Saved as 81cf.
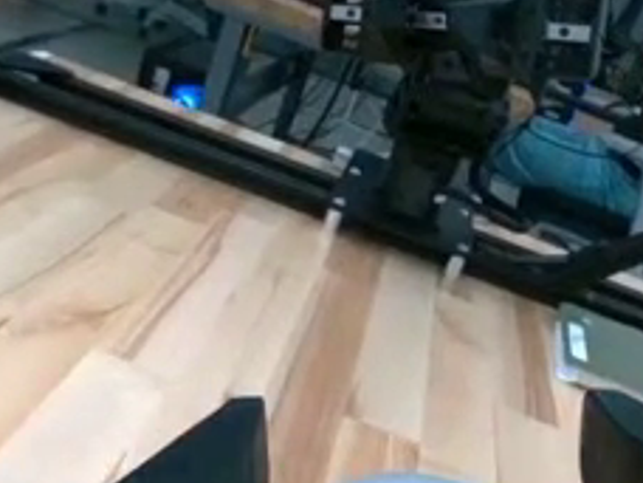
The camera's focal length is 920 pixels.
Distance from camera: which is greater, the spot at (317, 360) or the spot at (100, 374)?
the spot at (317, 360)
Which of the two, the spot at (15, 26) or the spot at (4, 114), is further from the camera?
the spot at (15, 26)
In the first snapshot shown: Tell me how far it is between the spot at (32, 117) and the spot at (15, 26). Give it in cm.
about 383.9 centimeters
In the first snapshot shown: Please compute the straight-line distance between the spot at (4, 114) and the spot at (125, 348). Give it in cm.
about 34.6 centimeters
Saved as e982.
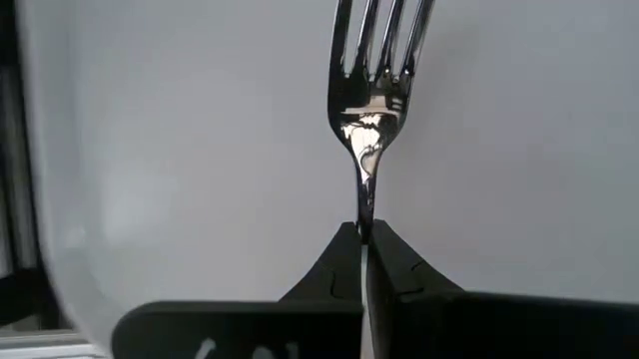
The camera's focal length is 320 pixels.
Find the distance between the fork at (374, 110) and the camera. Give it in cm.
about 9.8 centimeters
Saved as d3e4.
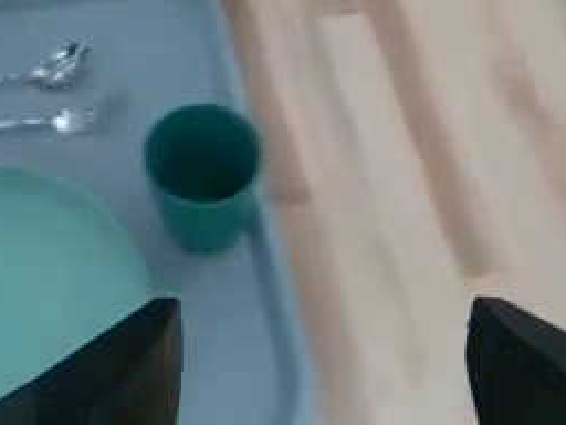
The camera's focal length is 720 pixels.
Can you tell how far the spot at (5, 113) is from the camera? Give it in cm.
about 58.4 centimeters
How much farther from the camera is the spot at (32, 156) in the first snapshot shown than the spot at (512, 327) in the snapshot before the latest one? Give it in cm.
64.9 centimeters
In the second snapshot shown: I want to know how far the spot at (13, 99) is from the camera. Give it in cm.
about 20.5 centimeters
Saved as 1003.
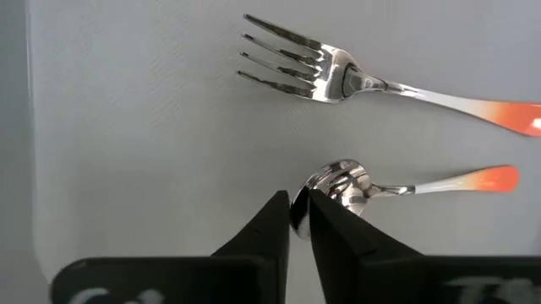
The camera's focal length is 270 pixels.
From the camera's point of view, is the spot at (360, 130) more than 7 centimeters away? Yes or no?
yes
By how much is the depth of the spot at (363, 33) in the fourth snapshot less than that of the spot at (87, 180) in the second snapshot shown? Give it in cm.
5.8 centimeters
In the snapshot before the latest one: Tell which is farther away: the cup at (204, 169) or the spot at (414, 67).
the spot at (414, 67)
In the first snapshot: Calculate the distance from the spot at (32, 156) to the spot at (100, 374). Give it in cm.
about 28.6 centimeters
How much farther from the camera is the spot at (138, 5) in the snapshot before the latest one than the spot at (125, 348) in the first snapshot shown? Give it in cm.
17.4 centimeters
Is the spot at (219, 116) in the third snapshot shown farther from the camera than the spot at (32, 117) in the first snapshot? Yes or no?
no
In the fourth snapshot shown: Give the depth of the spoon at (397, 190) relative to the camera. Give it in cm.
about 15.9 centimeters
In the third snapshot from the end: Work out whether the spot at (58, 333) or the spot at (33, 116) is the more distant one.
the spot at (58, 333)
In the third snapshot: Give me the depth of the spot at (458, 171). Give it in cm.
about 60.7 centimeters
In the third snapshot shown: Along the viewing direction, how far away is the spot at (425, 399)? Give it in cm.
about 51.3 centimeters
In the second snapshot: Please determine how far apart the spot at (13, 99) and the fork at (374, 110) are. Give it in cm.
about 24.2 centimeters
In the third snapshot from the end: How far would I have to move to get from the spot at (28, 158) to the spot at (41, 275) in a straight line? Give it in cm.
about 9.6 centimeters
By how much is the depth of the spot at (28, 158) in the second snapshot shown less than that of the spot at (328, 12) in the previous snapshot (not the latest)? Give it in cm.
45.8 centimeters
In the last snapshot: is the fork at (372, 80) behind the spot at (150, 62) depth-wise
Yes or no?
yes
